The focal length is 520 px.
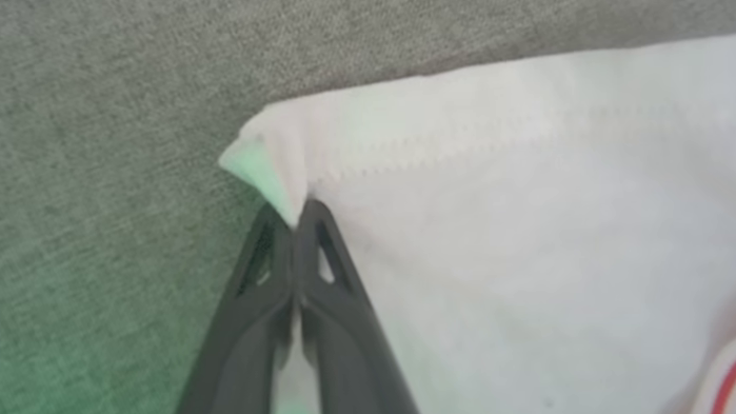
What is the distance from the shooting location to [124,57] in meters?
0.102

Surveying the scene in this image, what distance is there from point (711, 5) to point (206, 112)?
14.7 cm

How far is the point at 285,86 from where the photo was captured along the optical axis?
0.112m

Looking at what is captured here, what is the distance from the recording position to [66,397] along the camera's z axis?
0.321ft

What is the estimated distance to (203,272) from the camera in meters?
0.107

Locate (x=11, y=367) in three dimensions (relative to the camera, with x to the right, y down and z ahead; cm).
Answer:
(-6.7, 3.1, 9.4)

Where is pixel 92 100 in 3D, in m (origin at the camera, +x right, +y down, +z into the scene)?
(-0.057, -0.022, 0.100)

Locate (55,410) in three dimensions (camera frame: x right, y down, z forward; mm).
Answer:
(-59, 39, 97)

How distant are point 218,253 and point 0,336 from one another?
0.043 m

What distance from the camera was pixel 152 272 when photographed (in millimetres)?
103

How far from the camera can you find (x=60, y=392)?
9.8 cm

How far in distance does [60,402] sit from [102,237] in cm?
3.2

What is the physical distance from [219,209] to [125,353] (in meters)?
0.033

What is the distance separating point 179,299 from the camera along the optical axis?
0.105 meters

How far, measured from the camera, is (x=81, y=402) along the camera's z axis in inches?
3.89

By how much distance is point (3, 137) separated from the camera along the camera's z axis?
9.3cm
